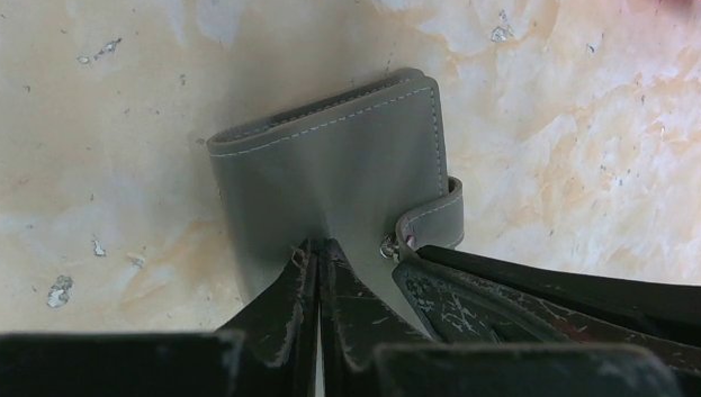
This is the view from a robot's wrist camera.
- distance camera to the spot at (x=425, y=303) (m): 0.148
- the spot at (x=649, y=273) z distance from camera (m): 0.305
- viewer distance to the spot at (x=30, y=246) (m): 0.119
